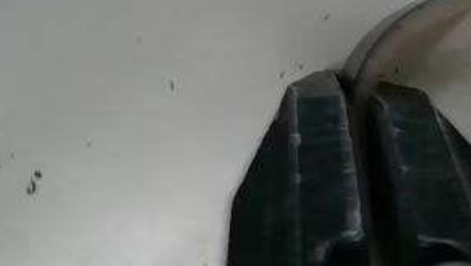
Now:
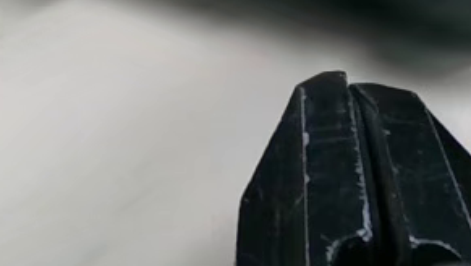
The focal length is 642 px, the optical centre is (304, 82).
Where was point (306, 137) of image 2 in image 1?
on the gripper
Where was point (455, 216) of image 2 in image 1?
on the gripper
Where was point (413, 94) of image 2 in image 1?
on the gripper
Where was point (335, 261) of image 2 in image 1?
on the gripper
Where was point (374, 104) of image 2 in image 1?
on the gripper
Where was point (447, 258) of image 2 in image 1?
on the gripper
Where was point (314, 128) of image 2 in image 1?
on the gripper
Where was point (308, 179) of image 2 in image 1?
on the gripper
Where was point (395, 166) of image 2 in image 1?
on the gripper
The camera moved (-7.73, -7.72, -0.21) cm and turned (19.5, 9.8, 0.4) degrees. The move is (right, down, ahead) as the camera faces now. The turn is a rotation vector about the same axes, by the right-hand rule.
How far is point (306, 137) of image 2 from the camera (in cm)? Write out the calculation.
In image 1: it moves with the camera, so can't triangulate
Depth ≈ 7.8 cm
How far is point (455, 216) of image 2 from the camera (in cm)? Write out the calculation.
In image 1: it moves with the camera, so can't triangulate
Depth ≈ 6.6 cm
